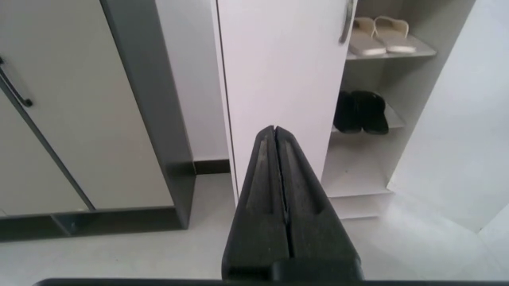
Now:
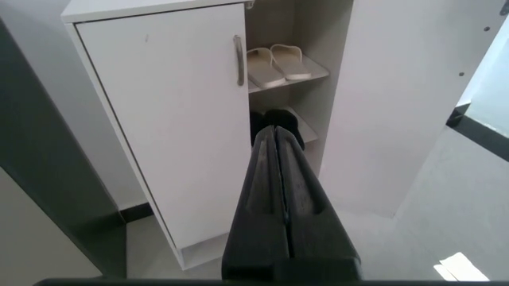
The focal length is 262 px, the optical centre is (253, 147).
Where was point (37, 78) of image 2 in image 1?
[158, 25]
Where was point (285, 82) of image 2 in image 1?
[385, 53]
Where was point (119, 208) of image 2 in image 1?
[194, 159]
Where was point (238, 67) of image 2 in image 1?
[344, 24]
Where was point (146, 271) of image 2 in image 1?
[207, 219]
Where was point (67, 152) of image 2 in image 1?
[167, 94]
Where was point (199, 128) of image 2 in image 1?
[291, 83]
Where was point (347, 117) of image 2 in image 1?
[448, 103]
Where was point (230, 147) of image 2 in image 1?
[314, 110]
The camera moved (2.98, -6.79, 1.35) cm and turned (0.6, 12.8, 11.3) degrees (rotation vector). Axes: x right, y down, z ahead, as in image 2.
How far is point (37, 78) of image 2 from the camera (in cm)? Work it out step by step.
Match in image 1: (158, 25)
Lens distortion: small
Corrected for the turn = (158, 25) rotated by (-0.6, -12.8, -11.3) degrees = (60, 43)
Disparity in y = 43 - 78 = -35 px
Pixels from centre = 43 - 147 = -104 px
Depth = (focal length * move down - pixels from centre * move ahead) / disparity = (262 * (-6.79) - (-104) * 1.35) / (-35) = (-1778.98 - (-140.4)) / (-35) = -1638.58 / (-35) = 46.8 cm
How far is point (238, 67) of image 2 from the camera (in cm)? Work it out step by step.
Match in image 1: (344, 24)
Lens distortion: small
Corrected for the turn = (344, 24) rotated by (-0.6, -12.8, -11.3) degrees = (258, 23)
Disparity in y = 23 - 67 = -44 px
Pixels from centre = 23 - 147 = -124 px
Depth = (focal length * move down - pixels from centre * move ahead) / disparity = (262 * (-6.79) - (-124) * 1.35) / (-44) = (-1778.98 - (-167.4)) / (-44) = -1611.58 / (-44) = 36.6 cm
